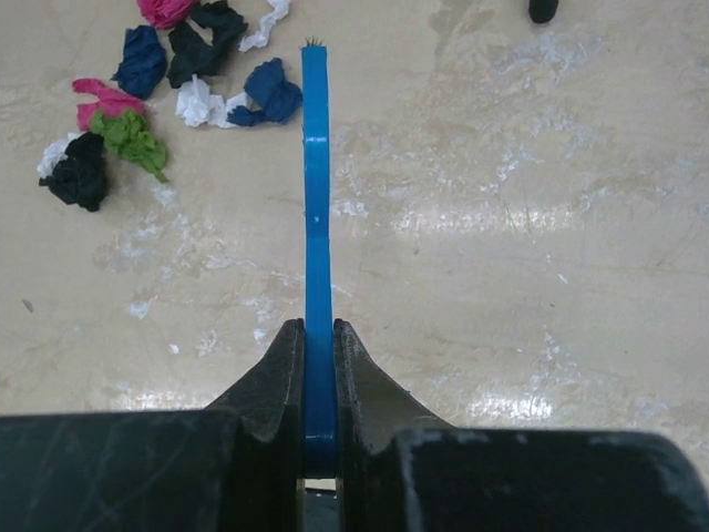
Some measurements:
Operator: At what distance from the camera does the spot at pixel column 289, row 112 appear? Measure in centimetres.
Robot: 37.7 cm.
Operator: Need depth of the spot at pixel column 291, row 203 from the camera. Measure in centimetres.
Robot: 39.0 cm.
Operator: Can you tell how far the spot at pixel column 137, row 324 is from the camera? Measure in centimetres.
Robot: 40.5 cm.
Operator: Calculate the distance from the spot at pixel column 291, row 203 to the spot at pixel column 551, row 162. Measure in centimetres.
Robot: 20.0 cm.
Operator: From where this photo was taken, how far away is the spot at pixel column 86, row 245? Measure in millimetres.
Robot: 412 mm.
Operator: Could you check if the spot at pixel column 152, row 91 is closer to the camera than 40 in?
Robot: Yes.
